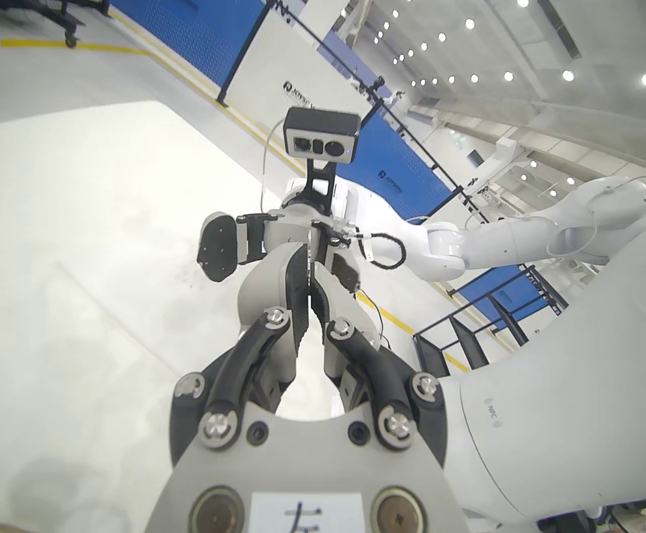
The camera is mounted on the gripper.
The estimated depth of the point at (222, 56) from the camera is 236.3 cm.
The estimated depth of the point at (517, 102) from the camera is 452.0 cm.
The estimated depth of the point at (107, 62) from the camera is 162.1 cm.
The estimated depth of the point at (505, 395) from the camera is 32.2 cm.
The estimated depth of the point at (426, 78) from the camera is 550.6 cm.
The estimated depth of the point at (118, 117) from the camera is 41.9 cm.
